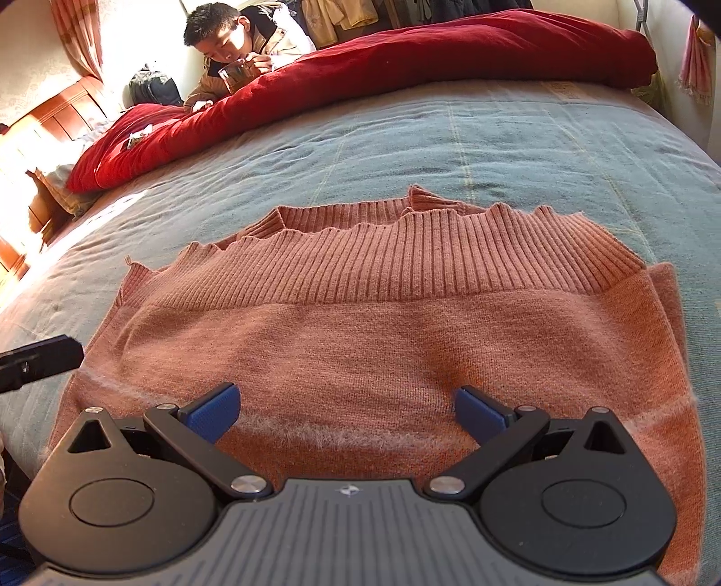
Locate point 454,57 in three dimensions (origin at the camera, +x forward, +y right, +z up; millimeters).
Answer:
(479, 203, 475)

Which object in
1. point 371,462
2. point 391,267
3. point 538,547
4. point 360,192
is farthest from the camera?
point 360,192

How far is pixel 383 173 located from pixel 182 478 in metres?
0.335

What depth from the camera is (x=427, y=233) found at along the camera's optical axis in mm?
220

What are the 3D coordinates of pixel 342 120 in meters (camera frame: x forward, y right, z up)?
(0.502, -0.009, 0.318)

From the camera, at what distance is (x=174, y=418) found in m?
0.087

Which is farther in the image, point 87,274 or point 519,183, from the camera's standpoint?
point 87,274

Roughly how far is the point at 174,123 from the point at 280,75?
1.132ft

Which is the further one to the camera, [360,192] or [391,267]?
[360,192]

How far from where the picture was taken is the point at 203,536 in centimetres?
4.2

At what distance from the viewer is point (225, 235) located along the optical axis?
348 millimetres

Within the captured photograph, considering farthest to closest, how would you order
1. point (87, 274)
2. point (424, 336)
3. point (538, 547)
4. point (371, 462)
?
point (87, 274) → point (424, 336) → point (371, 462) → point (538, 547)

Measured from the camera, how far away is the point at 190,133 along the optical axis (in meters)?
0.661

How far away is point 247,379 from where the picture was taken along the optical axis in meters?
0.180

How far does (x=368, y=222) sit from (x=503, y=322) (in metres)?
0.151

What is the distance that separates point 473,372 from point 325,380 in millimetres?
73

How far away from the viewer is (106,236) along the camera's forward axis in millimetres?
546

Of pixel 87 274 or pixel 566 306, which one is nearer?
pixel 566 306

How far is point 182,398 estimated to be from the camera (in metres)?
0.186

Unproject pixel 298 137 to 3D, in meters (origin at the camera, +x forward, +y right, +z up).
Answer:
(0.509, -0.081, 0.289)

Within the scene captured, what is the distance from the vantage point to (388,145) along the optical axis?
38.1 centimetres

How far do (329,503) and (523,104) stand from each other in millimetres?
560

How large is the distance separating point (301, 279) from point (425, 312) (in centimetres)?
8.7
